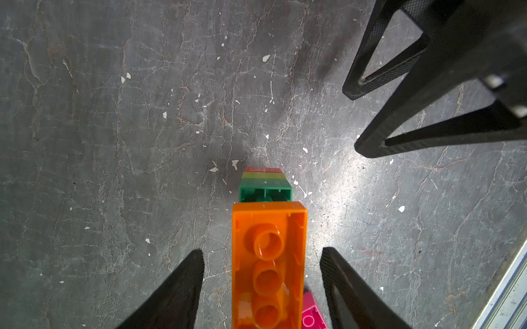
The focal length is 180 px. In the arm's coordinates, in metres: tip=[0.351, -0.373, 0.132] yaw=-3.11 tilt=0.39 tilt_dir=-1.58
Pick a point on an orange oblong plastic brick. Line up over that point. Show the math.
Orange oblong plastic brick: pixel (269, 225)
Spot straight below the gripper: (263, 261)
Offset right in the image ≈ 0.003 m
Offset up in the image ≈ 0.024 m
Image right, in the arm's axes = (cos(yaw), sin(yaw)) = (cos(-3.11), sin(-3.11)) = (-1.000, -0.032)
Image up, in the arm's axes = (-sin(yaw), cos(yaw)) = (0.032, -1.000)
Move = offset right × image right + offset up × image up = 0.003 × (-1.000, -0.032) + 0.024 × (0.032, -1.000) = (-0.002, -0.024) m
Target = tip + move = (0.351, -0.373) + (-0.002, -0.024) = (0.349, -0.397) m
Distance to move = √((-0.002)² + (-0.024)²) = 0.024 m
Lined up before the move (within 0.02 m)? 0.024 ≥ 0.02, so no
